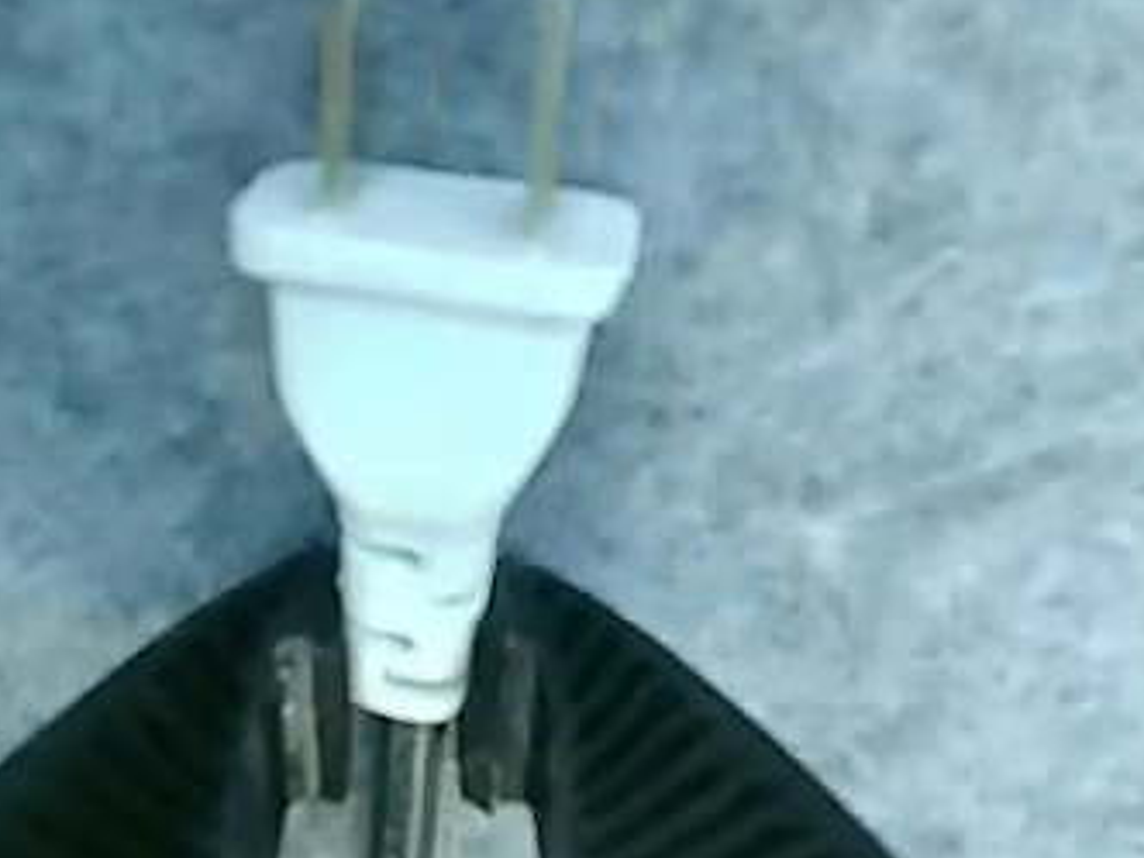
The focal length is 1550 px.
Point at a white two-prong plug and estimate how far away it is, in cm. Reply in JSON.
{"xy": [442, 301], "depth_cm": 9.1}
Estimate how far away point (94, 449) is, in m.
0.11
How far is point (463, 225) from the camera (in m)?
0.09
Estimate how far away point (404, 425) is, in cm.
9.6
